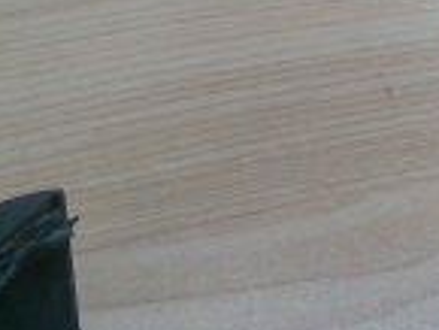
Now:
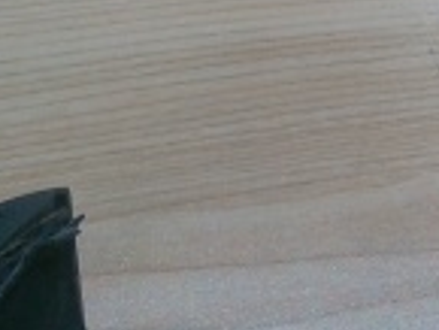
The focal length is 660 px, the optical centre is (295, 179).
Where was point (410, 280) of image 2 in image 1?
[358, 301]
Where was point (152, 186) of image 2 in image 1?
[109, 223]
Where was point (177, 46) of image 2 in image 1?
[132, 85]
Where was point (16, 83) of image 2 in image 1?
out of view
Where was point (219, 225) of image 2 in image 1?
[173, 258]
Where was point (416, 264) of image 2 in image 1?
[364, 286]
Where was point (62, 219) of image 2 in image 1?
on the gripper
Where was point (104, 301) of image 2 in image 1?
out of view
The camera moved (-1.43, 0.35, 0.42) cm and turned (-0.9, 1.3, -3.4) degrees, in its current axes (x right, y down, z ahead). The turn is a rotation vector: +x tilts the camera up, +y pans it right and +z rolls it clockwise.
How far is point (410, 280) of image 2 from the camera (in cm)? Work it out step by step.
Match in image 1: (358, 301)
Lens distortion: small
Corrected for the turn = (358, 301) rotated by (0.9, -1.3, 3.4) degrees = (336, 293)
Disparity in x = 336 - 410 = -74 px
Pixels from centre = 336 - 295 = 41 px
Depth = (focal length × move right - pixels from centre × move ahead) / disparity = (660 × (-1.43) - 41 × 0.42) / (-74) = (-943.8 - 17.22) / (-74) = -961.02 / (-74) = 13.0 cm
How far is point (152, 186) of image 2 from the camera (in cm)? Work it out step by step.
Match in image 1: (109, 223)
Lens distortion: small
Corrected for the turn = (109, 223) rotated by (0.9, -1.3, 3.4) degrees = (91, 201)
Disparity in x = 91 - 152 = -61 px
Pixels from centre = 91 - 295 = -204 px
Depth = (focal length × move right - pixels from centre × move ahead) / disparity = (660 × (-1.43) - (-204) × 0.42) / (-61) = (-943.8 - (-85.68)) / (-61) = -858.12 / (-61) = 14.1 cm
